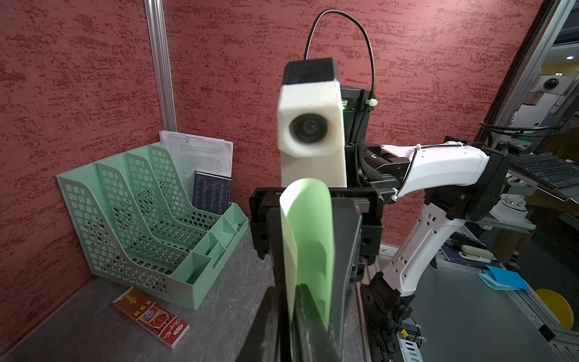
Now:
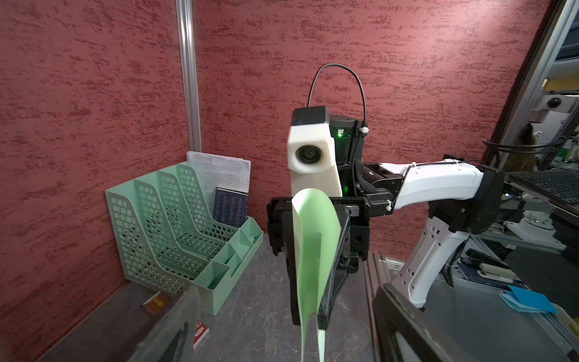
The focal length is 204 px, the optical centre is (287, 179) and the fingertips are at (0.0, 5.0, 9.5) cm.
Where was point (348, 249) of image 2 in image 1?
[357, 255]
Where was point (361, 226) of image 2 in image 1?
[372, 226]
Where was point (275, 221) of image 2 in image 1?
[260, 220]
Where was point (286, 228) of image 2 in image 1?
[274, 230]
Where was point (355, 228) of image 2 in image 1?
[364, 228]
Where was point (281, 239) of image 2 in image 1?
[267, 243]
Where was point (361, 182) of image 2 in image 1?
[364, 167]
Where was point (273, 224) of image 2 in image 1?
[259, 223]
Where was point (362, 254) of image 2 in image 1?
[368, 258]
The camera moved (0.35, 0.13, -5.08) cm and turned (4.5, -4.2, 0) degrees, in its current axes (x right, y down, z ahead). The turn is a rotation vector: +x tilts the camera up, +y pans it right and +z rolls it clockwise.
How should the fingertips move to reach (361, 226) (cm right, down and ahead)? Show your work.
In image 1: (372, 226)
Lens distortion: small
With the camera's turn undone = (372, 226) rotated by (-4.5, 4.2, 0) degrees = (392, 245)
Disparity in x = 392 - 361 = 31 px
Pixels from centre = 392 - 287 = 105 px
Depth = (focal length * move right - pixels from centre * move ahead) / disparity = (204 * 0.35 - 105 * (-5.08)) / 31 = (71.4 - (-533.4)) / 31 = 604.8 / 31 = 19.5 cm
Right of the camera ~ 7.1 cm
Down from the camera ~ 4.2 cm
From the fingertips = (right, down, depth) - fingertips = (7.1, 4.2, 19.5) - (0.0, 5.0, 9.5) = (7.1, -0.8, 10.0) cm
Between the fingers? no
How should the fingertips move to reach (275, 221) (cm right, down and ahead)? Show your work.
In image 1: (260, 220)
Lens distortion: small
With the camera's turn undone = (260, 220) rotated by (-4.5, 4.2, 0) degrees = (275, 237)
Disparity in y = 237 - 221 = 16 px
Pixels from centre = 237 - 179 = 58 px
Depth = (focal length * move down - pixels from centre * move ahead) / disparity = (204 * 0.13 - 58 * (-5.08)) / 16 = (26.52 - (-294.64)) / 16 = 321.16 / 16 = 20.1 cm
Right of the camera ~ -1.2 cm
Down from the camera ~ 3.9 cm
From the fingertips = (right, down, depth) - fingertips = (-1.2, 3.9, 20.1) - (0.0, 5.0, 9.5) = (-1.2, -1.1, 10.6) cm
Between the fingers? no
